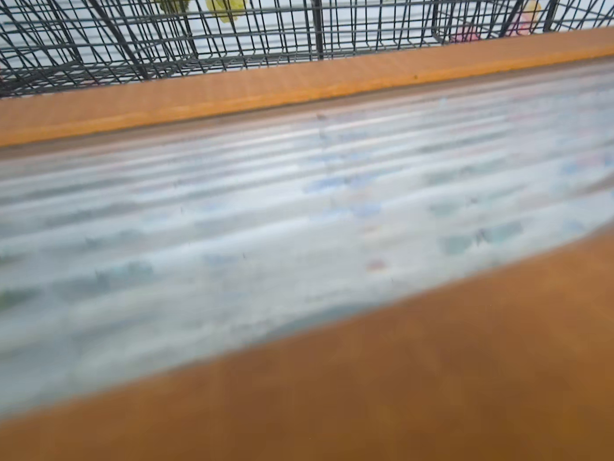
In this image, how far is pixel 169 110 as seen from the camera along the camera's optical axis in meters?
0.080

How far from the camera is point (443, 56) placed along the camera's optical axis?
0.087 metres

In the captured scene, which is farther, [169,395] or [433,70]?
[433,70]

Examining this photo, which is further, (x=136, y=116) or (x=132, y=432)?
(x=136, y=116)

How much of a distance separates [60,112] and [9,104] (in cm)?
1.7

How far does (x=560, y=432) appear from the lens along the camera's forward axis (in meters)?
0.032

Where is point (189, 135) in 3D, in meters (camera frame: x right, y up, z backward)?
(-0.029, 0.022, -0.078)

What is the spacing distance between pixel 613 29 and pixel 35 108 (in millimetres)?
179

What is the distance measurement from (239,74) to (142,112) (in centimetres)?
2.8

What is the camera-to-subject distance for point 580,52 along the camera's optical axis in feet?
0.270

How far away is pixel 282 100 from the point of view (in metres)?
0.081

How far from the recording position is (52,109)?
0.278ft

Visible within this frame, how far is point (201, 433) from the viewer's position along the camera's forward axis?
3.8cm

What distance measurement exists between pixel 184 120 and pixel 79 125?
0.079 feet

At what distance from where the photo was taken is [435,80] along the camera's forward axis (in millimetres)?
83

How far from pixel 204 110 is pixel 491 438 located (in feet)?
0.280

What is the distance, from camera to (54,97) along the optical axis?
0.292ft

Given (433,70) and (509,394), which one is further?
(433,70)

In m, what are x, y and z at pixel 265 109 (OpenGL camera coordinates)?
(-0.011, 0.031, -0.082)

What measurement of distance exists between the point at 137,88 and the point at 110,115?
0.043ft

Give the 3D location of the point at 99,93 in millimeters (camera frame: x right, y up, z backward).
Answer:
(-56, 36, -88)
